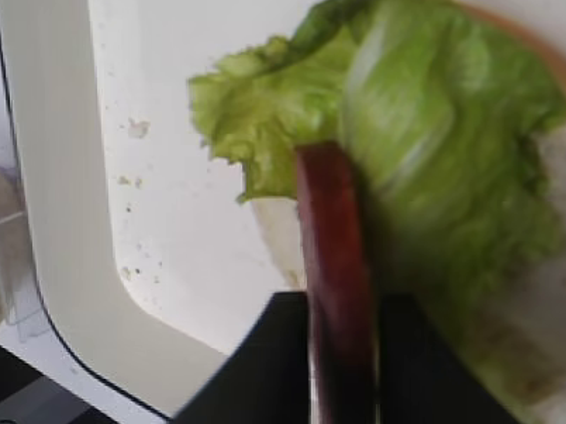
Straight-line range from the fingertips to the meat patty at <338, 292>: 2 centimetres.
